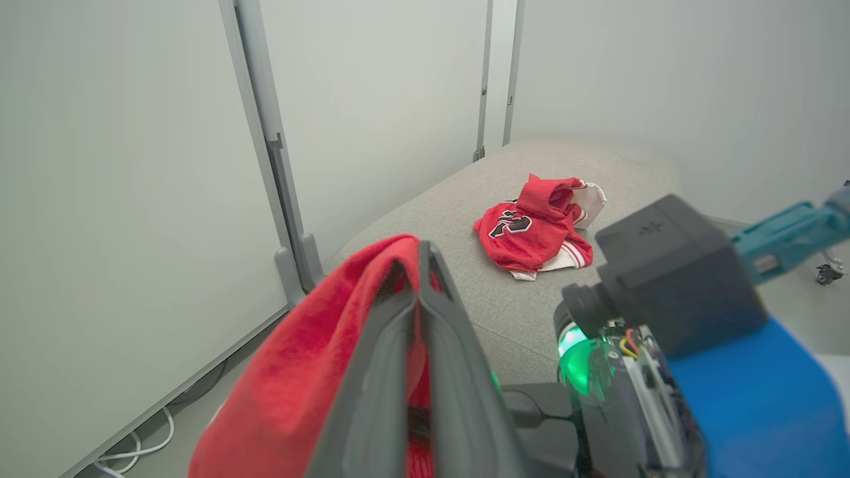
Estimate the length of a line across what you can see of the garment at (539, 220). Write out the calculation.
Actual size ~ 14.5 cm
Edges: (535, 278), (542, 179)
Size in the image = sqrt((542 - 535)**2 + (278 - 179)**2) = 99 px
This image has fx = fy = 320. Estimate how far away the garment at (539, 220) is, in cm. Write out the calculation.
Distance = focal length * actual size / size in the image = 320 * 14.5 / 99 = 46.9 cm
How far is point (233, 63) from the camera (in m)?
0.589
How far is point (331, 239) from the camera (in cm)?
93.3
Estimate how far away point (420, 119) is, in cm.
113.8
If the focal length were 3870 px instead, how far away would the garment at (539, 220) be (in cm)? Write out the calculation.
Distance = focal length * actual size / size in the image = 3870 * 14.5 / 99 = 566.8 cm
